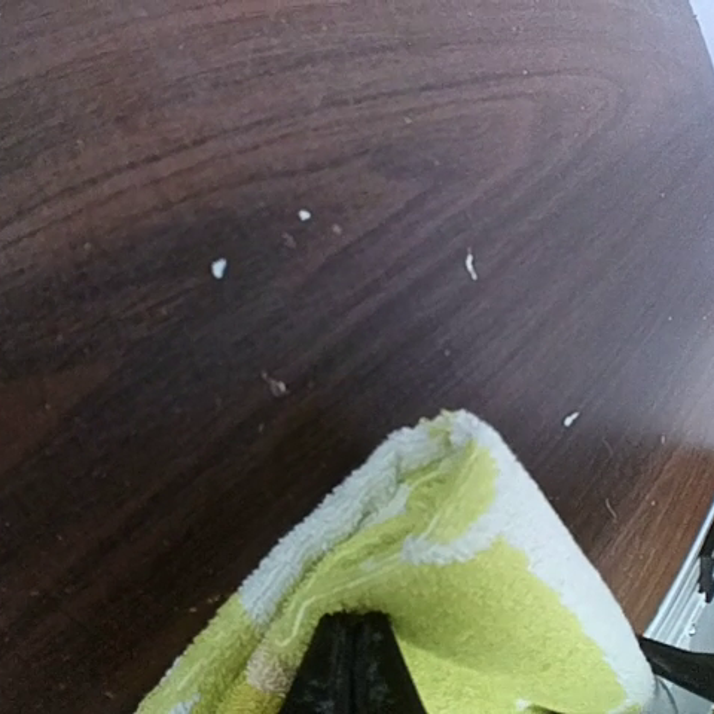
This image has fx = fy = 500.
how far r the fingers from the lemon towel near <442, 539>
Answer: approx 3.4 cm
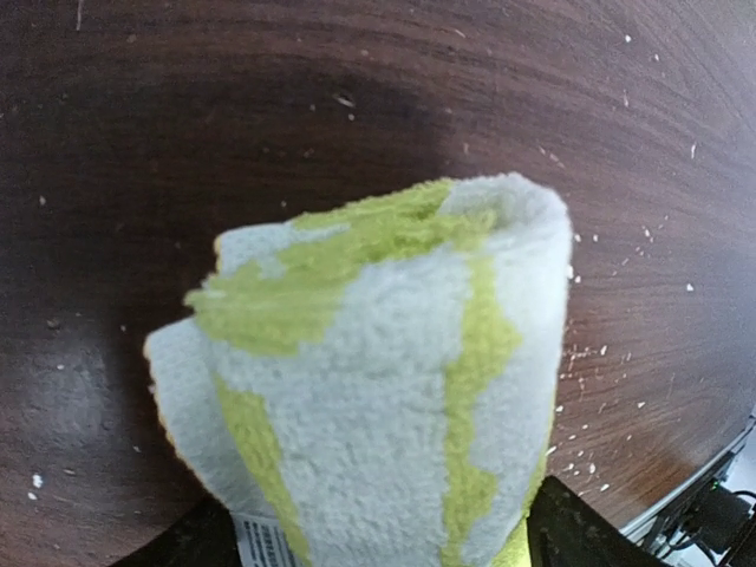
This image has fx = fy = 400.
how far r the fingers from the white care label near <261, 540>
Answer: approx 3.6 cm
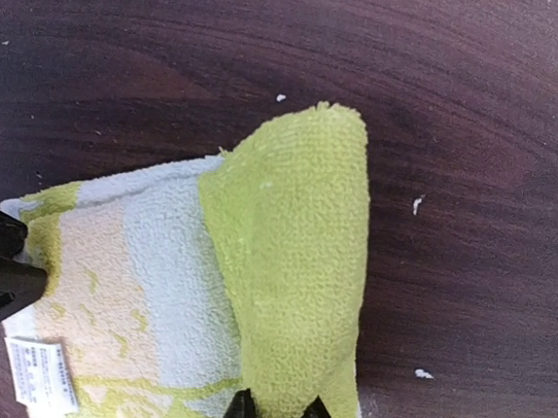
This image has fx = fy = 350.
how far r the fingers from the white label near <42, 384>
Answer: approx 10.2 cm
